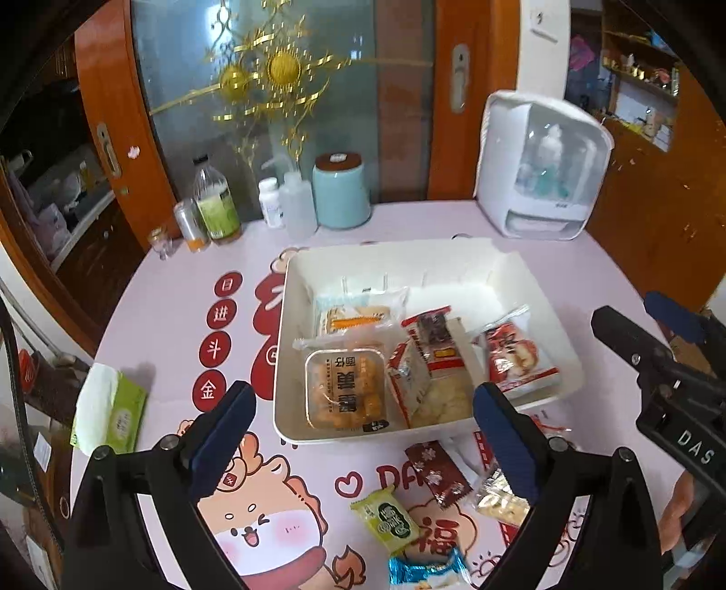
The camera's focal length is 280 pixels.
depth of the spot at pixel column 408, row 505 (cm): 23.2
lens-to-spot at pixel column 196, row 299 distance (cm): 43.1
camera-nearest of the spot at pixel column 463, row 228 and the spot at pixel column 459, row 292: spot at pixel column 459, row 292
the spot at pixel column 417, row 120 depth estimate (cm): 49.1
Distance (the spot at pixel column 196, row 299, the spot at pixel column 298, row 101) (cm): 42.1
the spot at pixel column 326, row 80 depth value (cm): 40.1
